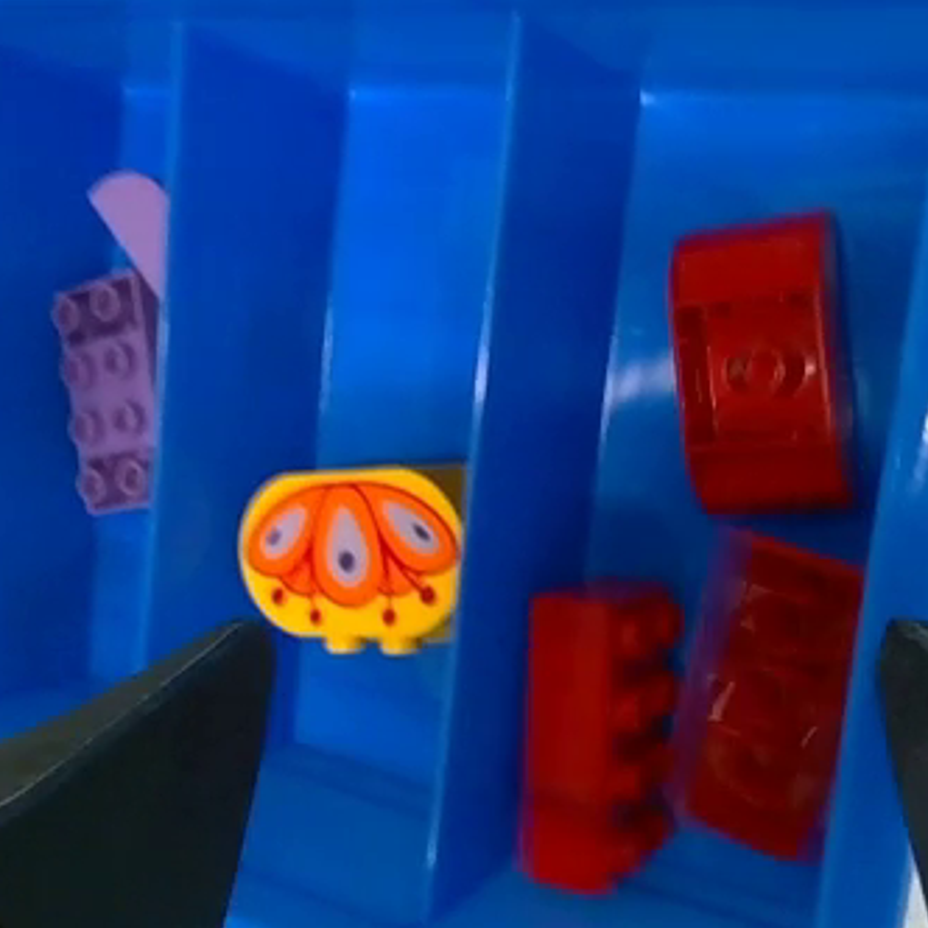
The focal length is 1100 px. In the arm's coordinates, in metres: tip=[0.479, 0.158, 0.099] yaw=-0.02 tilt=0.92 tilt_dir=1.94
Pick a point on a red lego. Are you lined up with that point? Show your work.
Red lego: pixel (756, 328)
Going straight down, the gripper lands at: (764, 578)
Gap right in the image ≈ -0.001 m
Gap up in the image ≈ 0.051 m
Image right, in the arm's axes = (cos(yaw), sin(yaw)) = (cos(-0.02), sin(-0.02)) = (1.000, -0.020)
Image up, in the arm's axes = (-sin(yaw), cos(yaw)) = (0.020, 1.000)
Move = gap right × image right + gap up × image up = -0.001 × (1.000, -0.020) + 0.051 × (0.020, 1.000) = (0.000, 0.051) m
Target = tip + move = (0.479, 0.158) + (0.000, 0.051) = (0.479, 0.209) m
Length of the move = √(0.000² + 0.051²) = 0.051 m
Lined up (within 0.02 m)? 0.051 ≥ 0.02, so no
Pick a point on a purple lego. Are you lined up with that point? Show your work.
Purple lego: pixel (104, 317)
Going straight down, the gripper lands at: (764, 578)
Gap right in the image ≈ -0.182 m
Gap up in the image ≈ 0.064 m
Image right, in the arm's axes = (cos(yaw), sin(yaw)) = (cos(-0.02), sin(-0.02)) = (1.000, -0.020)
Image up, in the arm's axes = (-sin(yaw), cos(yaw)) = (0.020, 1.000)
Move = gap right × image right + gap up × image up = -0.182 × (1.000, -0.020) + 0.064 × (0.020, 1.000) = (-0.181, 0.068) m
Target = tip + move = (0.479, 0.158) + (-0.181, 0.068) = (0.298, 0.226) m
Length of the move = √((-0.181)² + 0.068²) = 0.193 m
Lined up (within 0.02 m)? 0.193 ≥ 0.02, so no
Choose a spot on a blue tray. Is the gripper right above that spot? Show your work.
Blue tray: pixel (434, 135)
Going straight down, the gripper lands at: (764, 578)
Gap right in the image ≈ -0.088 m
Gap up in the image ≈ 0.105 m
Image right, in the arm's axes = (cos(yaw), sin(yaw)) = (cos(-0.02), sin(-0.02)) = (1.000, -0.020)
Image up, in the arm's axes = (-sin(yaw), cos(yaw)) = (0.020, 1.000)
Move = gap right × image right + gap up × image up = -0.088 × (1.000, -0.020) + 0.105 × (0.020, 1.000) = (-0.086, 0.107) m
Target = tip + move = (0.479, 0.158) + (-0.086, 0.107) = (0.393, 0.265) m
Length of the move = √((-0.086)² + 0.107²) = 0.137 m
Lined up (within 0.02 m)? 0.137 ≥ 0.02, so no
